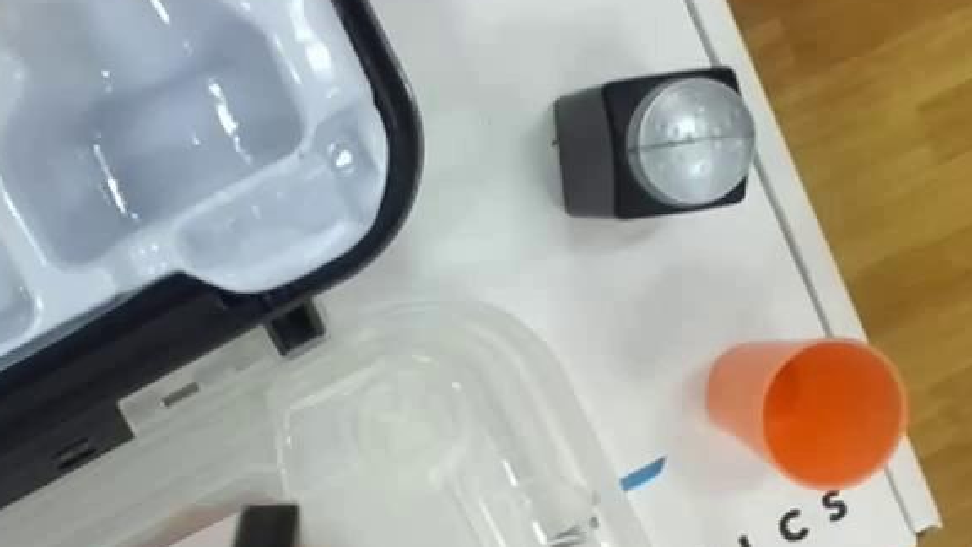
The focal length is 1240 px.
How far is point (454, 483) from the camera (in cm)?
36.4
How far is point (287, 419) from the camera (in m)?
0.344
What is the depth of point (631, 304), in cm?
37.3
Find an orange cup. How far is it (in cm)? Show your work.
Position in the image: (805, 397)
Opposite edges: (711, 414), (907, 414)
Size in the image = 907 - 711 = 196 px
True size: about 5.6 cm
Distance from the camera = focal length * true size / size in the image = 1240 * 5.6 / 196 = 35.4 cm
